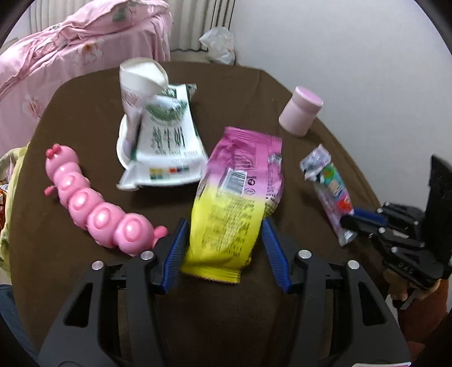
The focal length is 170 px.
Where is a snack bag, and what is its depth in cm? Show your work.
Position in the image: (234, 203)
Endpoints: (196, 195), (264, 214)
Size in pixels = sqrt((264 - 196)^2 + (214 - 195)^2) = 71 px
Physical size ≈ 4.8 cm
Distance from the camera = focal length * physical size / size in pixels = 170 * 4.8 / 71 = 11.5 cm
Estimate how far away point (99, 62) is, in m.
0.29
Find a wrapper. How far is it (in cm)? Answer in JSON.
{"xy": [330, 189], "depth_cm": 14.5}
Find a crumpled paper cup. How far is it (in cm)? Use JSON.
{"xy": [138, 82], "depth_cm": 10.3}
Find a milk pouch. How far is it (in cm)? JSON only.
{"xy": [167, 152], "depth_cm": 13.7}
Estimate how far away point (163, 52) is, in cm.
41.4
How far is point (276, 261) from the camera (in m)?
0.08
